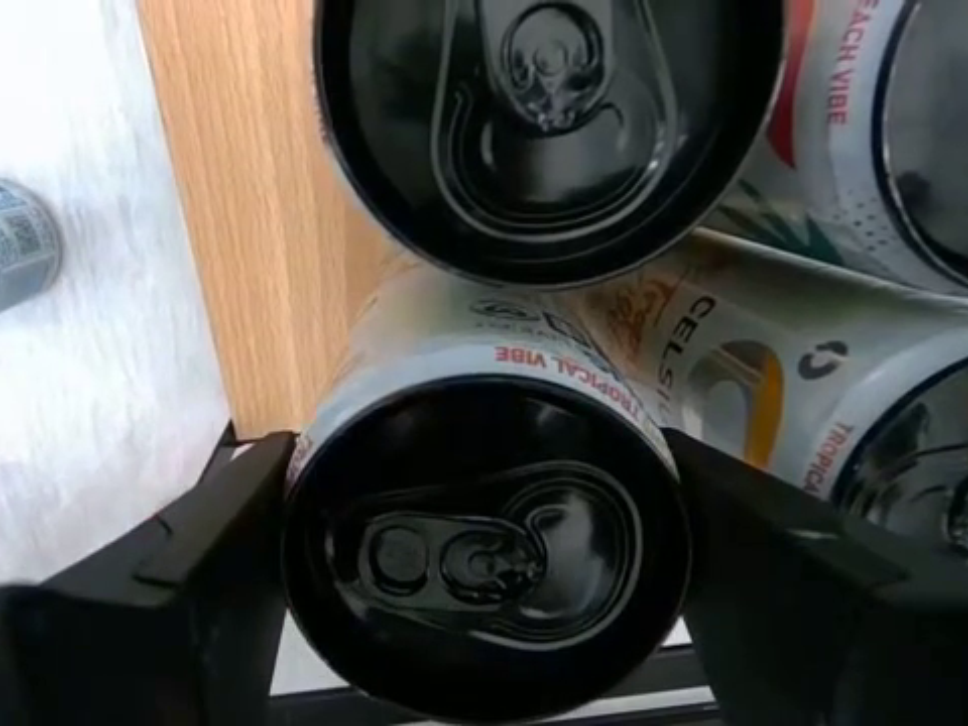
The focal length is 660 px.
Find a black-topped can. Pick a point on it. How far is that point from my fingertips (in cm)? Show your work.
Where the fingertips would meet: at (476, 474), depth ≈ 10.9 cm
Black-topped can: at (545, 124), depth ≈ 7.7 cm
Ahead = object depth - fingertip depth = 7.7 - 10.9 = -3.2 cm
Right of the fingertips ≈ 0.5 cm
Down from the fingertips ≈ -4.7 cm
Total distance = √(ahead² + right² + down²) = √((-3.2)² + 0.5² + (-4.7)²) = 5.7 cm
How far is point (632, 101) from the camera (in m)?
0.08
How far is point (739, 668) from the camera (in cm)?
7.7
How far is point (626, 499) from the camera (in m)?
0.08
